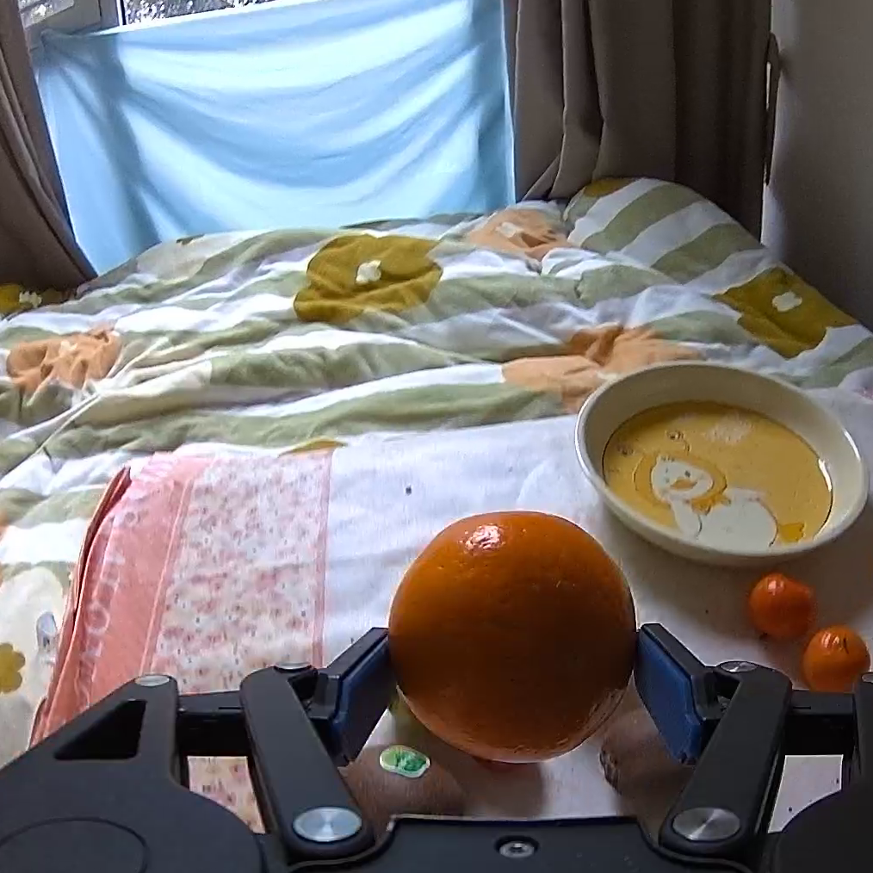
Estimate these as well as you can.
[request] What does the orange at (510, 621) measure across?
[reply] 5.3 centimetres
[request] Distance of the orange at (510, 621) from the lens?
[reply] 12.6 centimetres
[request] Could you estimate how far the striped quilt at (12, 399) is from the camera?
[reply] 82.9 centimetres
